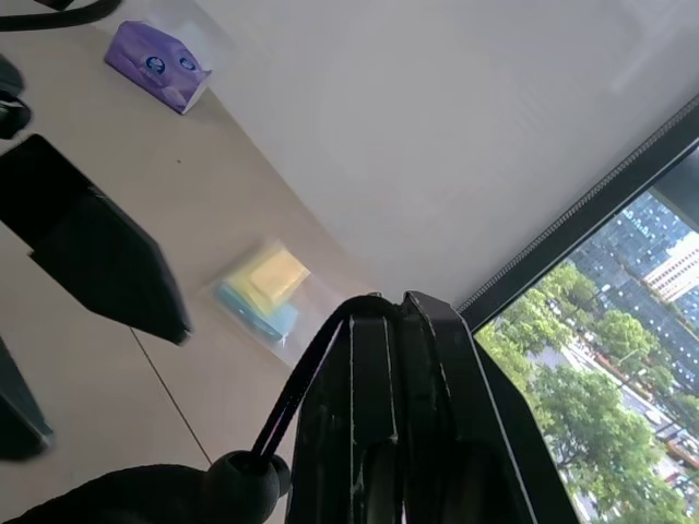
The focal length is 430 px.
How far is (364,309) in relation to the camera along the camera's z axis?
0.288ft

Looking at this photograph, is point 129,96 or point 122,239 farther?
point 129,96

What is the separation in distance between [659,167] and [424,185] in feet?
1.283

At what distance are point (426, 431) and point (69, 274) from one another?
122 millimetres

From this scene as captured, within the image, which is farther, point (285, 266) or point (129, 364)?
point (285, 266)

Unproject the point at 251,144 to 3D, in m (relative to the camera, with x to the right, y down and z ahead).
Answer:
(-0.158, -0.203, 0.735)

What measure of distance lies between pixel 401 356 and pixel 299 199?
0.670m

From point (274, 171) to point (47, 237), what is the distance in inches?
24.19

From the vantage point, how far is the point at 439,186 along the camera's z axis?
804mm

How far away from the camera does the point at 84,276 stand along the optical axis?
13.3 cm

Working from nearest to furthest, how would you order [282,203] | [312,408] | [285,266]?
1. [312,408]
2. [285,266]
3. [282,203]

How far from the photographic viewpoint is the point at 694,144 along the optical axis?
0.708 meters

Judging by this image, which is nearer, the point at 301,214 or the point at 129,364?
the point at 129,364

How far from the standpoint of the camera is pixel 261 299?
0.406 metres

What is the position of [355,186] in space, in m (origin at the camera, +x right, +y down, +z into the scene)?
(0.022, -0.149, 0.836)

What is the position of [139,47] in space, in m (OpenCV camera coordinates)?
(-0.276, -0.291, 0.572)

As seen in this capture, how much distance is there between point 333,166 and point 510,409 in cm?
80.8

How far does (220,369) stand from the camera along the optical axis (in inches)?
13.32

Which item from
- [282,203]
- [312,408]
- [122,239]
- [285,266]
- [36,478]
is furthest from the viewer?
[282,203]

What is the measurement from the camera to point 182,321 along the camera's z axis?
0.445ft

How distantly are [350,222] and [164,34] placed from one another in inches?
17.24

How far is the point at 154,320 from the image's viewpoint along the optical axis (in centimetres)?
13.4

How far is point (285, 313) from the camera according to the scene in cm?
42.1
